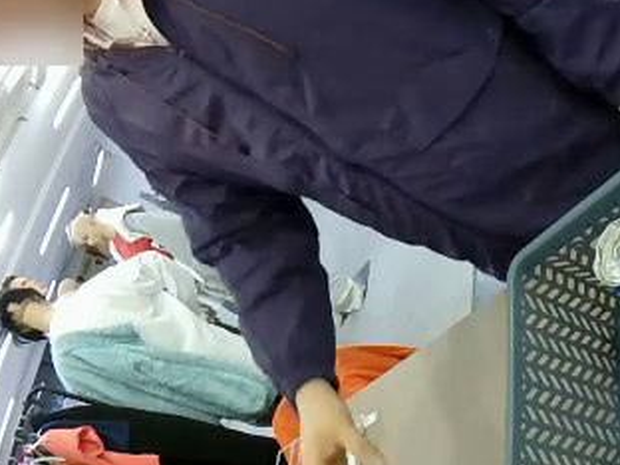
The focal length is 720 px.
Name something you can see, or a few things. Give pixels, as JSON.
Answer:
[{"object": "basket", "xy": [557, 428]}]

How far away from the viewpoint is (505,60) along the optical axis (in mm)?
601

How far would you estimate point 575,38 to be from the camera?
564mm

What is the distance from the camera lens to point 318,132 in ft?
2.07

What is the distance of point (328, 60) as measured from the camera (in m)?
0.59

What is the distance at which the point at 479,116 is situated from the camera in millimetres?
613

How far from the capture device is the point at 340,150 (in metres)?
0.64

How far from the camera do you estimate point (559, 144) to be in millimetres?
635

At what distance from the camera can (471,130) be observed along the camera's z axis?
0.62 m

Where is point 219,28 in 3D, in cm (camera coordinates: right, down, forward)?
(-7.5, -16.9, 58.3)
